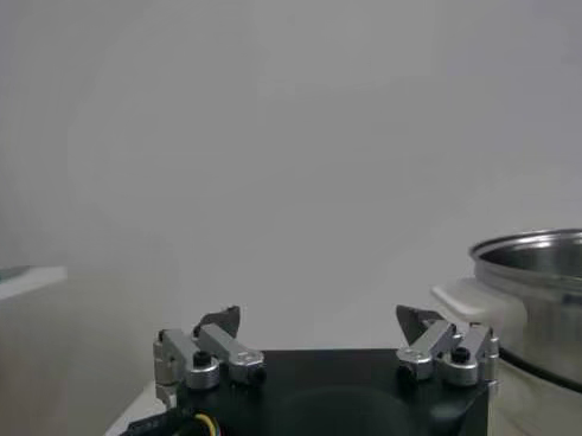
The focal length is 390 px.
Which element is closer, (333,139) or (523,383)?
(523,383)

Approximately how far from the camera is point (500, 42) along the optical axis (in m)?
0.595

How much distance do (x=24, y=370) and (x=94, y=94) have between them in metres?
0.512

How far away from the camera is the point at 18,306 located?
0.698 meters

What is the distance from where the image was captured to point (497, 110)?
60.3 centimetres

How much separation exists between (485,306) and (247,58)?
1.694 feet

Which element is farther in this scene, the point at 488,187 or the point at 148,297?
the point at 148,297

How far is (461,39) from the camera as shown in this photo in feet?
1.963

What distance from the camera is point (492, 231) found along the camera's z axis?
62.2cm

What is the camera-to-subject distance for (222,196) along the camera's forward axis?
64.9 centimetres

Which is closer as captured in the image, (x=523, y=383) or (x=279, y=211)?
(x=523, y=383)

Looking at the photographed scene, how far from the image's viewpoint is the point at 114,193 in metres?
0.664

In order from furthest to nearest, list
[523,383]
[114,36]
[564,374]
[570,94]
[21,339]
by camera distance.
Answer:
[21,339] → [114,36] → [570,94] → [523,383] → [564,374]

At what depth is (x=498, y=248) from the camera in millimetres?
402

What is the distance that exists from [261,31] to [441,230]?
43.1 cm

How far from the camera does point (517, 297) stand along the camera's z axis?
0.270 meters

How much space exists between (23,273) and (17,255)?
20.2 cm

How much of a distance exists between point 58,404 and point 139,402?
0.857 ft

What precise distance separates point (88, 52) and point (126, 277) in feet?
1.247

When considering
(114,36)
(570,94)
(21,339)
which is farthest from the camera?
(21,339)

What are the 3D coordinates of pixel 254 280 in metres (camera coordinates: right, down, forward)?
(-0.062, 0.105, 0.661)

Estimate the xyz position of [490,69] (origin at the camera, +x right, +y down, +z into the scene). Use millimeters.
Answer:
(311, -232, 599)

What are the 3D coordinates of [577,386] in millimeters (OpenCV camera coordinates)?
(179, 105, 236)
